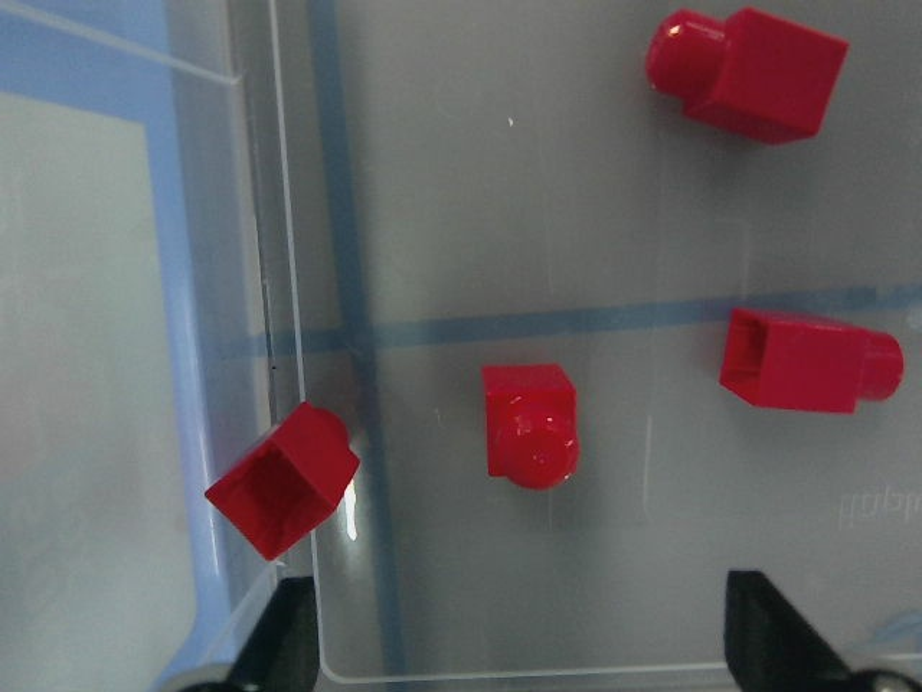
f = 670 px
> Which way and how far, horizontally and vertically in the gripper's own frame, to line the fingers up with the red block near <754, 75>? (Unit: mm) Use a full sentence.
The in-plane displacement from the gripper axis to the red block near <754, 75> amounts to 79 mm right and 138 mm up.
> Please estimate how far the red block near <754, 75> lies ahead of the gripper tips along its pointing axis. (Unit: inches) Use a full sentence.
The forward offset of the red block near <754, 75> from the gripper's fingertips along the gripper's axis is 3 in.
